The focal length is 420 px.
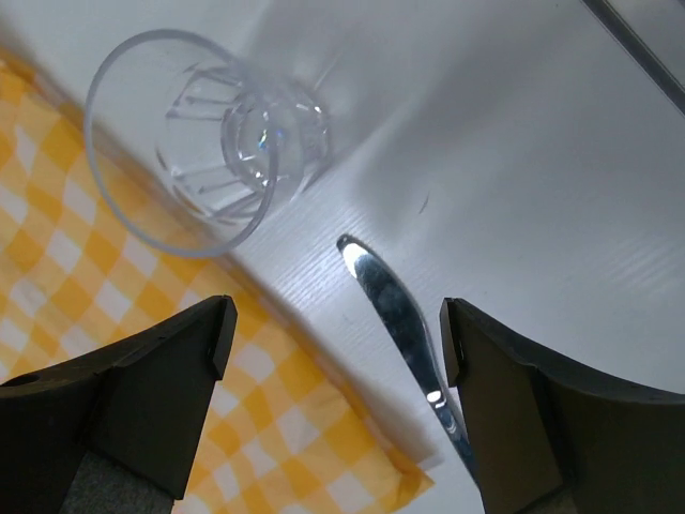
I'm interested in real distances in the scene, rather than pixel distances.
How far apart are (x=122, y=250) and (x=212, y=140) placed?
100mm

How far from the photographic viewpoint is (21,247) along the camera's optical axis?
302 mm

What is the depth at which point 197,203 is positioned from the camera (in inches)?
10.33

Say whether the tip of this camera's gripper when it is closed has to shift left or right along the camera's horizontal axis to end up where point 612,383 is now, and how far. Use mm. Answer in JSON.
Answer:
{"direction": "right", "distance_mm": 53}

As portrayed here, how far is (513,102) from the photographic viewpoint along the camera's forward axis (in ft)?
0.671

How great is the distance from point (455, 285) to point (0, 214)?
1.048 ft

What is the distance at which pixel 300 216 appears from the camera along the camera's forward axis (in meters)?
0.248

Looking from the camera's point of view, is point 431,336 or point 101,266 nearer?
point 431,336

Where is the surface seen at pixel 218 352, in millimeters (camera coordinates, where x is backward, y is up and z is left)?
(-139, -33, 44)

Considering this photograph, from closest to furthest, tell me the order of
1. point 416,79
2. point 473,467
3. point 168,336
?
point 168,336
point 416,79
point 473,467

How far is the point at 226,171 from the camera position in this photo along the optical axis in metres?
0.252

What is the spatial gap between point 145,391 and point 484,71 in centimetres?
19.7

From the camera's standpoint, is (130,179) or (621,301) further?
(130,179)

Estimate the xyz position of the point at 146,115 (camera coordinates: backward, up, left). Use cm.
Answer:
(-25.4, 8.4, 12.5)

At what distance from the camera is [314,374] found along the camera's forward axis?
0.258m

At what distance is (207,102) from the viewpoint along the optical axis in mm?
242

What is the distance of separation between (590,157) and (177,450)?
0.211 m

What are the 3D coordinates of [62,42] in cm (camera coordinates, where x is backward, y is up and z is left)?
(-25.4, 12.9, 17.7)

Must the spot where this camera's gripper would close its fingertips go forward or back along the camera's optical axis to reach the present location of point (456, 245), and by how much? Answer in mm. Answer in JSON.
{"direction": "forward", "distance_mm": 81}

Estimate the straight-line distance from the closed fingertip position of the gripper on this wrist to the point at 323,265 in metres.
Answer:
0.106

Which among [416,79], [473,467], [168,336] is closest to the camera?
[168,336]

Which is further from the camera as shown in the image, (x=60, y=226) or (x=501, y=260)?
(x=60, y=226)

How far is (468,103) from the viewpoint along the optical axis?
0.210 m

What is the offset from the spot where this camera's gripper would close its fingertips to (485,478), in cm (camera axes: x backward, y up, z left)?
(4.1, -3.9, -4.0)

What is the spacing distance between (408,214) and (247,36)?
130 millimetres

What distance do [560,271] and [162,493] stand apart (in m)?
0.203

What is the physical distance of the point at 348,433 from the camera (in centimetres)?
25.4
